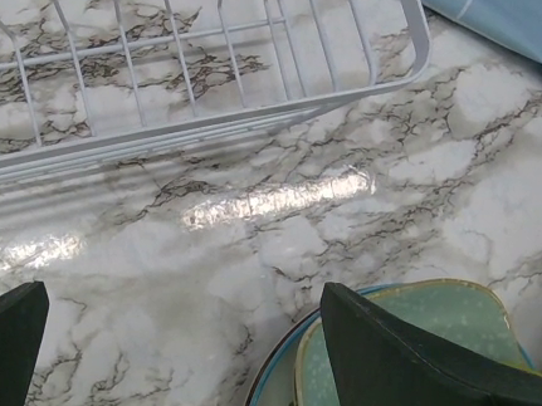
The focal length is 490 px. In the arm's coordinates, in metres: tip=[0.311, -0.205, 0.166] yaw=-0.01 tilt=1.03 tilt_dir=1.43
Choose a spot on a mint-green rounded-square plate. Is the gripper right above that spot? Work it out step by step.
Mint-green rounded-square plate: at (460, 312)
Spot straight below the gripper: (137, 298)
Offset right in the picture: about 0.174 m
Offset up in the picture: about -0.007 m
Picture right, in the arm's axes = (cos(yaw), sin(yaw)) = (cos(-0.01), sin(-0.01)) = (1.000, -0.010)
Picture up, in the arm's axes = (-sin(yaw), cos(yaw)) = (0.010, 1.000)
Move = offset right * picture right + offset up * picture up = 0.174 * (1.000, -0.010) + (-0.007) * (0.010, 1.000) = (0.174, -0.009) m
Goal = tip + move = (0.311, -0.205) + (0.174, -0.009) = (0.485, -0.214) m
Distance to move = sqrt(0.174^2 + (-0.009)^2) = 0.174 m
Lined up (within 0.02 m)? 0.174 >= 0.02, so no
